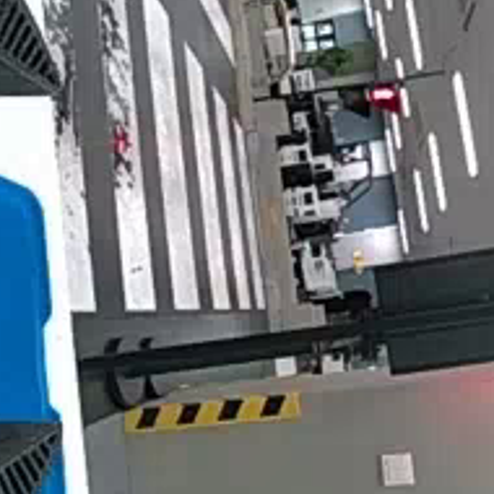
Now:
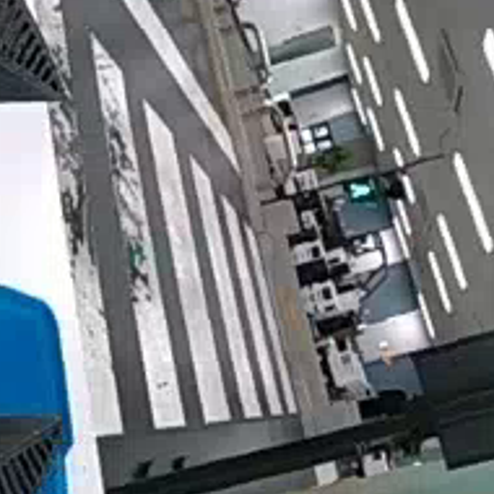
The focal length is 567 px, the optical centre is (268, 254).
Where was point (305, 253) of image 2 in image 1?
[292, 156]
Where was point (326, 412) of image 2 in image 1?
[293, 311]
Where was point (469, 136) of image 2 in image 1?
[473, 55]
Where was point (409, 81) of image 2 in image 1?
out of view
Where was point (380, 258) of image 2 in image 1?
[366, 169]
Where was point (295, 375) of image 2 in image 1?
[267, 274]
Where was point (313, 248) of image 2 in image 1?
[300, 151]
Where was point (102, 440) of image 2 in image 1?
[76, 315]
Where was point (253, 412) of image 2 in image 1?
[222, 304]
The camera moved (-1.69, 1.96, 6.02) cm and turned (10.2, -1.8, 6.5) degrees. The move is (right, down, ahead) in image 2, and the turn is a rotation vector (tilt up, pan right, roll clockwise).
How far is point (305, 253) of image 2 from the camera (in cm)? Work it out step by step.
In image 1: (292, 156)
Lens distortion: small
Without the rotation = (292, 156) rotated by (-10.2, 1.8, -6.5) degrees = (304, 255)
Disparity in y = 255 − 253 = 2 px, too small to triangulate
Depth by eye ≈ 841.3 cm
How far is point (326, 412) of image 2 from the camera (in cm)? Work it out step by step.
In image 1: (293, 311)
Lens distortion: small
Without the rotation = (293, 311) rotated by (-10.2, 1.8, -6.5) degrees = (324, 412)
Disparity in x = 324 − 326 = -2 px, too small to triangulate
Depth by eye ≈ 712.6 cm
